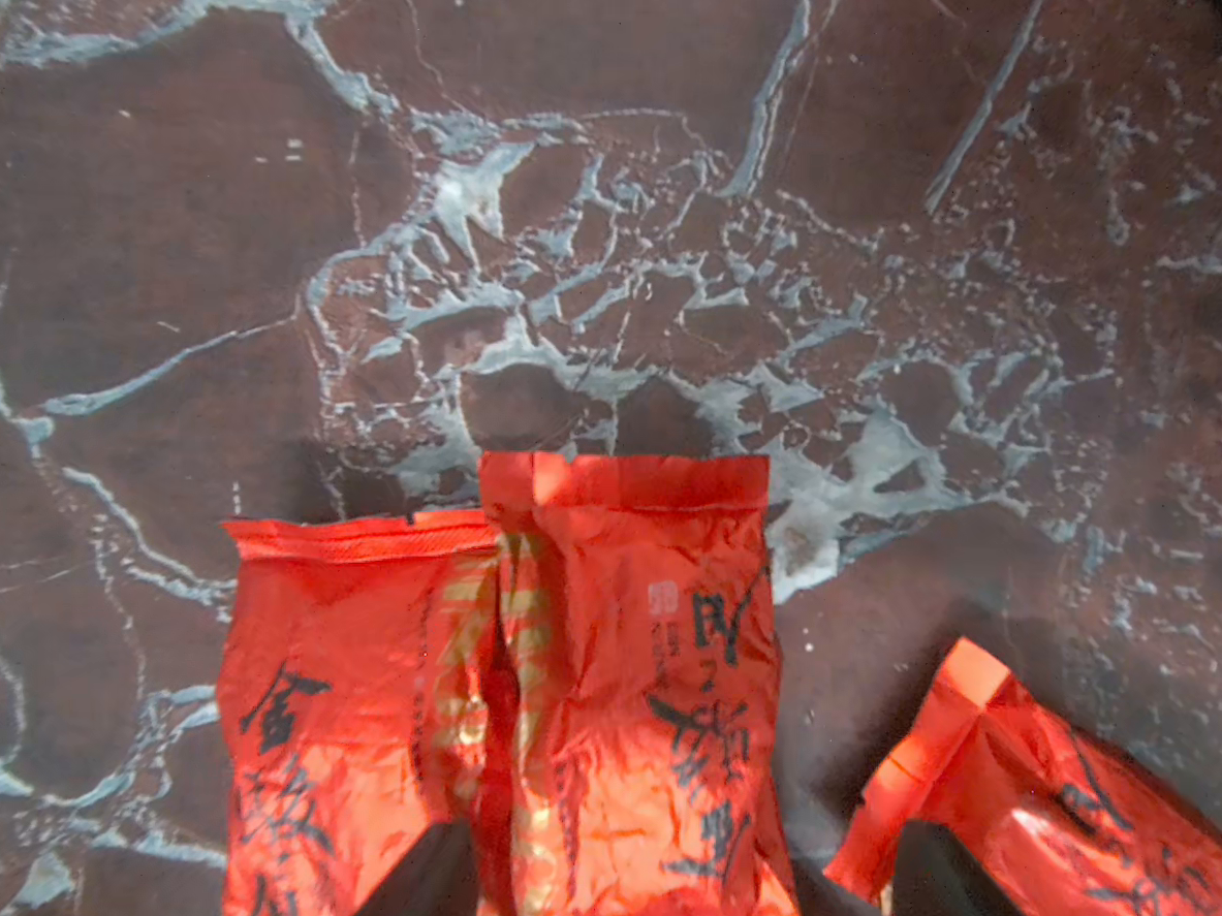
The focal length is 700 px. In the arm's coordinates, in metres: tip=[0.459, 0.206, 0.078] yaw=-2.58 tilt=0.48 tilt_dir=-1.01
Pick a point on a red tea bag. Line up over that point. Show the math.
Red tea bag: at (654, 898)
Where the gripper would land: (686, 773)
Offset right in the picture ≈ -0.006 m
Offset up in the picture ≈ -0.022 m
Picture right, in the arm's axes = (cos(yaw), sin(yaw)) = (cos(-2.58), sin(-2.58)) = (-0.846, -0.533)
Picture up, in the arm's axes = (-sin(yaw), cos(yaw)) = (0.533, -0.846)
Move = offset right × picture right + offset up × picture up = -0.006 × (-0.846, -0.533) + (-0.022) × (0.533, -0.846) = (-0.007, 0.022) m
Target = tip + move = (0.459, 0.206) + (-0.007, 0.022) = (0.452, 0.228) m
Length of the move = √((-0.007)² + 0.022²) = 0.023 m
Lined up already (within 0.02 m)? 0.023 ≥ 0.02, so no
